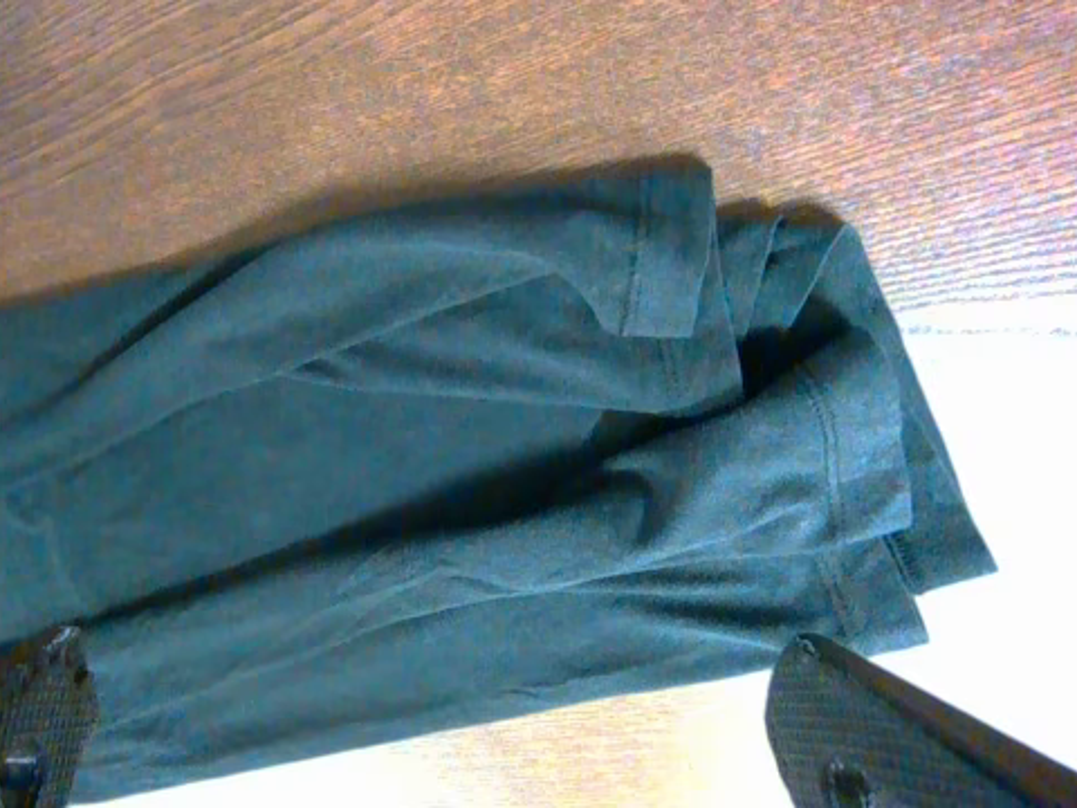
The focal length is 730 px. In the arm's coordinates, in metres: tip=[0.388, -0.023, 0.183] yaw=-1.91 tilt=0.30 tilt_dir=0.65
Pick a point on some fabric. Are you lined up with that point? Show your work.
Fabric: pixel (445, 467)
Spot straight below the gripper: (559, 374)
Gap right in the picture ≈ -0.045 m
Gap up in the picture ≈ -0.044 m
Picture right, in the arm's axes = (cos(yaw), sin(yaw)) = (cos(-1.91), sin(-1.91)) = (-0.333, -0.943)
Picture up, in the arm's axes = (-sin(yaw), cos(yaw)) = (0.943, -0.333)
Move = gap right × picture right + gap up × picture up = -0.045 × (-0.333, -0.943) + (-0.044) × (0.943, -0.333) = (-0.027, 0.057) m
Target = tip + move = (0.388, -0.023) + (-0.027, 0.057) = (0.361, 0.034) m
Distance to move = √((-0.027)² + 0.057²) = 0.063 m
Lined up (within 0.02 m)? 0.063 ≥ 0.02, so no
